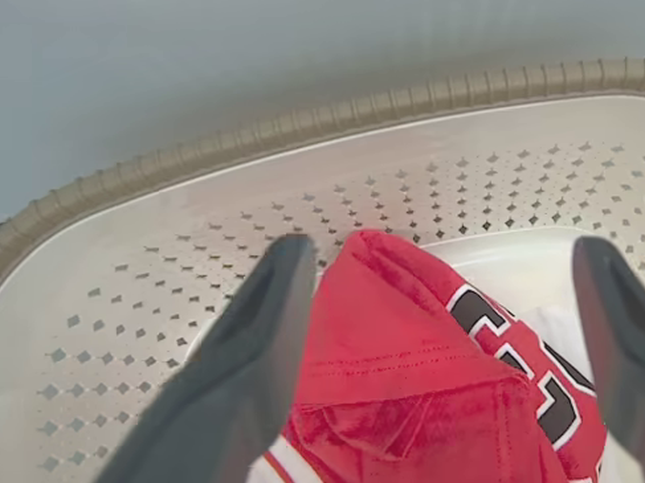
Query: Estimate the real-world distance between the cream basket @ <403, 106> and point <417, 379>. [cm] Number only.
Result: 10.7
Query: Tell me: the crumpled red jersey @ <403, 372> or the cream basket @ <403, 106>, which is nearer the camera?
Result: cream basket
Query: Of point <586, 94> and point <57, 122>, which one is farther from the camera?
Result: point <57, 122>
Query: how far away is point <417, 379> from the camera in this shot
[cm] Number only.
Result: 25.8
